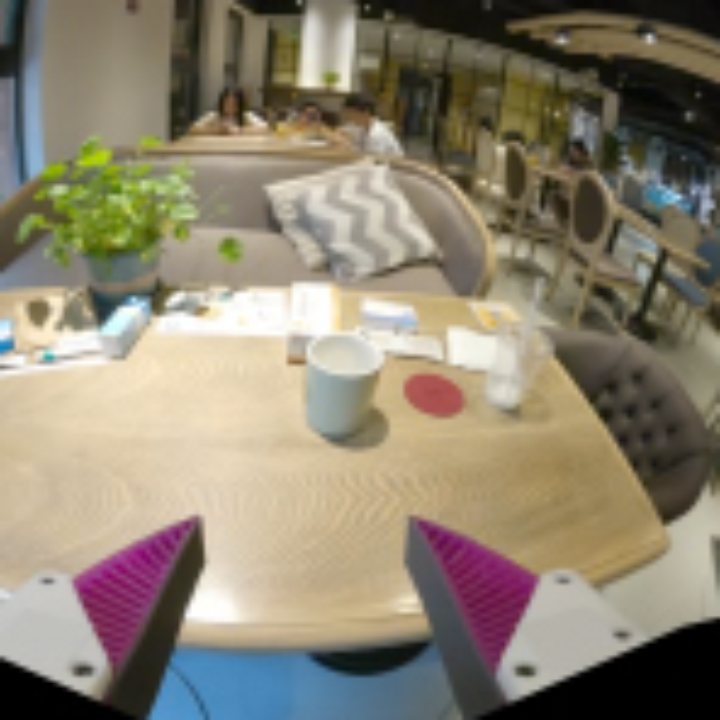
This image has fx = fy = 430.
Question: depth from camera for the spot at (600,235)
I need it in millimetres.
Answer: 2117

Question: Determine whether the striped cushion at (352,221) or the white mug at (342,386) is closer to the camera.
Answer: white mug

Question: How far from the camera would you say the light wooden table at (226,479) is (millimetres)?
Answer: 423

Question: What distance is the spot at (591,347) from the camera at (millimetres)?
Answer: 1009

